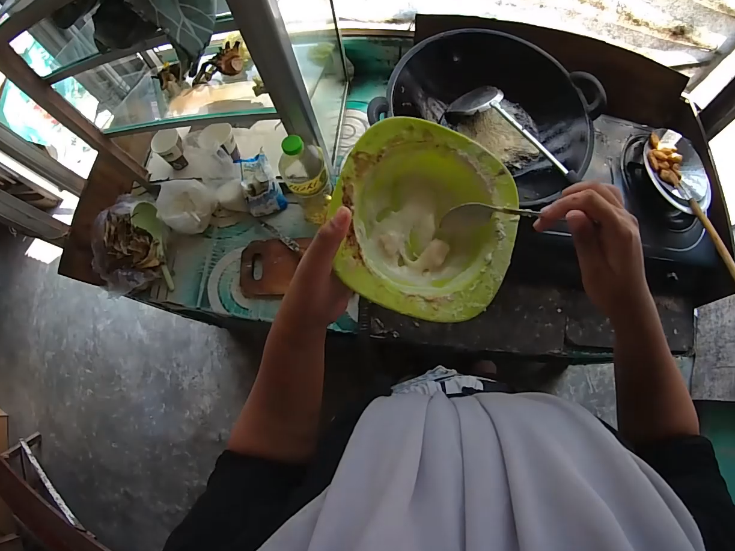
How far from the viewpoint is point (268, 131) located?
2.623ft

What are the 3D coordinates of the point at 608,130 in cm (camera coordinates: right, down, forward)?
(56.0, -33.6, 67.8)

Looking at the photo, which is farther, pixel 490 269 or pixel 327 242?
pixel 490 269

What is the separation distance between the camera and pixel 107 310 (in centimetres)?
169.6

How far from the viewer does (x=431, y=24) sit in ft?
2.00

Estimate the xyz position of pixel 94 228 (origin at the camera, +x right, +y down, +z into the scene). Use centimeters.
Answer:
(-63.2, -10.3, 67.7)

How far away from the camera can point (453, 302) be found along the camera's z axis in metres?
0.32

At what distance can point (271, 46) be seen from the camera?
1.208 feet

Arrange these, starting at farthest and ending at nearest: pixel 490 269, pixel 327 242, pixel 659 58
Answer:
pixel 659 58
pixel 490 269
pixel 327 242

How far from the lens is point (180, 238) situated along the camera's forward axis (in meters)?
0.79

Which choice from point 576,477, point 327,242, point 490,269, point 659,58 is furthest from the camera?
point 659,58

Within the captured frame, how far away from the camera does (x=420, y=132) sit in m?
0.31

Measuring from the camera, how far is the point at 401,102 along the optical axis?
59.7 centimetres

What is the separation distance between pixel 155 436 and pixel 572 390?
6.501 ft

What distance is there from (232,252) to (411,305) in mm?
550

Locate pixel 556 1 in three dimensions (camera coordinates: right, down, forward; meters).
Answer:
(0.367, -0.542, 0.507)

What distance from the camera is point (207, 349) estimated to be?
152.8 centimetres

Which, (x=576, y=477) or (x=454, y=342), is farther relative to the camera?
(x=454, y=342)

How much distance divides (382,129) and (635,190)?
670mm

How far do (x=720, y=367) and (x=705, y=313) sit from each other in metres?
0.35

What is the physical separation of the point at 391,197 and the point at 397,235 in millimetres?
37

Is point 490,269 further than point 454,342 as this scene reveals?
No

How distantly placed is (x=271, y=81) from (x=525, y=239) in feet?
1.77
